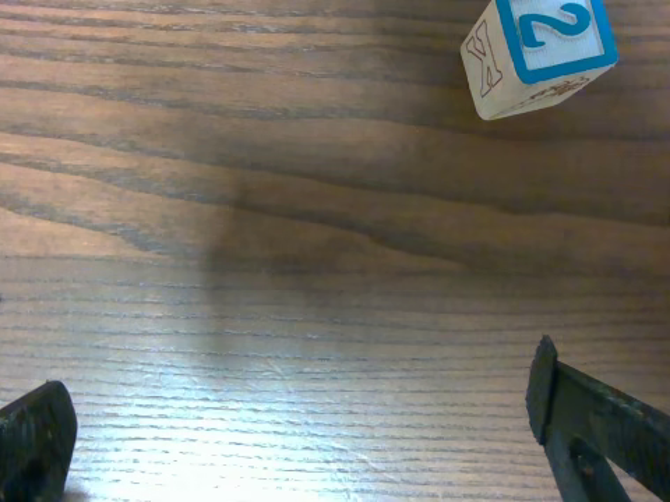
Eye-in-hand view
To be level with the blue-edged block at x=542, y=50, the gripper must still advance 7 cm.
